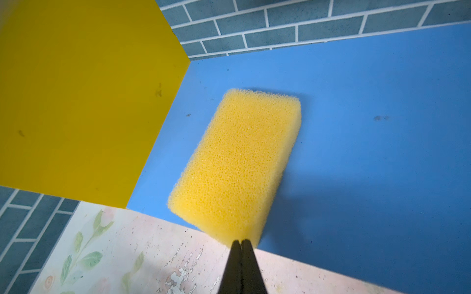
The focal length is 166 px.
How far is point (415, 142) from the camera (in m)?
0.117
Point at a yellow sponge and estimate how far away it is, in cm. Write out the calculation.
Location: (237, 163)
Edge pixels: (208, 234), (260, 91)
Size in the image = √((260 − 208)² + (234 − 91)²) = 152 px
Physical size ≈ 11.4 cm
Distance = focal length × physical size ÷ size in the image = 166 × 11.4 ÷ 152 = 12.5 cm
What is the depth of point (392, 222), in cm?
10.3
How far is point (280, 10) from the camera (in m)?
0.342
